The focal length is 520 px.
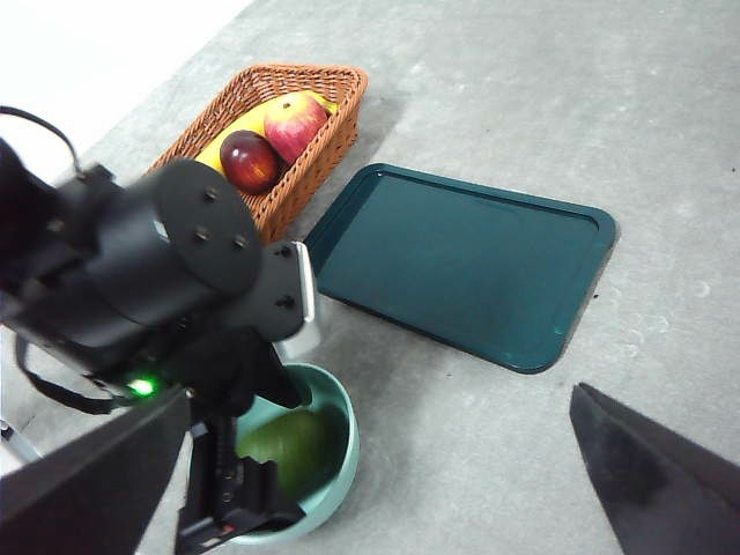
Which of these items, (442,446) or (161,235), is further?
(442,446)

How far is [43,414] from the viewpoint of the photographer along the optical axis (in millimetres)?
494

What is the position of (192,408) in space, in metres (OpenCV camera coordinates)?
(-0.094, 0.067, 0.264)

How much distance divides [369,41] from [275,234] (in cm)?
36.9

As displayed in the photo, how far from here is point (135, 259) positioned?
0.659ft

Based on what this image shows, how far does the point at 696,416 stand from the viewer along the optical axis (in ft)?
1.09

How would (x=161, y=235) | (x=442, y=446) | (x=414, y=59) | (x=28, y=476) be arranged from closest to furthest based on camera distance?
(x=28, y=476) → (x=161, y=235) → (x=442, y=446) → (x=414, y=59)

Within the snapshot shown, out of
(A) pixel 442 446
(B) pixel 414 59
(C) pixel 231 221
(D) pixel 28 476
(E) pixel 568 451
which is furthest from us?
(B) pixel 414 59

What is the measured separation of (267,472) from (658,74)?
1.714ft

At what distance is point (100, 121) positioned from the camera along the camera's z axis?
0.81 meters

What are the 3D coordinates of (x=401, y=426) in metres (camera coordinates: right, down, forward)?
(0.017, 0.111, 0.387)

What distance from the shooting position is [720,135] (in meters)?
0.46

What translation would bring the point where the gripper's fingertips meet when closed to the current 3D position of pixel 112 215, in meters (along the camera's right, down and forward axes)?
(-0.105, -0.053, 0.081)

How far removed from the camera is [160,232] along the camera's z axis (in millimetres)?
197

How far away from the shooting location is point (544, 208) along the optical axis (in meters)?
0.46

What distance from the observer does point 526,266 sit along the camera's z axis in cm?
43.4

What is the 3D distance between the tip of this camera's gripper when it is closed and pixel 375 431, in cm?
28.0

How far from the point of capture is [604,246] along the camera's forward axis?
1.375 feet

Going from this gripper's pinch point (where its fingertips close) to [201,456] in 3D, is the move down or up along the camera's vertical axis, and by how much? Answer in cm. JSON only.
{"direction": "down", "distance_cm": 6.4}

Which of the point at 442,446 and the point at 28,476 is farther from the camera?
the point at 442,446

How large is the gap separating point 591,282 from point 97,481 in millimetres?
381

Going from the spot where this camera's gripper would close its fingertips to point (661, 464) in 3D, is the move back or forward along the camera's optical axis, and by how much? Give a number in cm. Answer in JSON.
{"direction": "back", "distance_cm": 3.6}

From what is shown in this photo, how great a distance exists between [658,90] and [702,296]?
0.24 metres

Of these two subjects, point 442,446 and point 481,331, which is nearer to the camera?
point 442,446

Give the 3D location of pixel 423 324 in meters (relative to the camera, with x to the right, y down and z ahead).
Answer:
(0.037, 0.040, 0.429)

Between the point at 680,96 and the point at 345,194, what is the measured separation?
1.112 feet

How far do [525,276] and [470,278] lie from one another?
0.04 metres
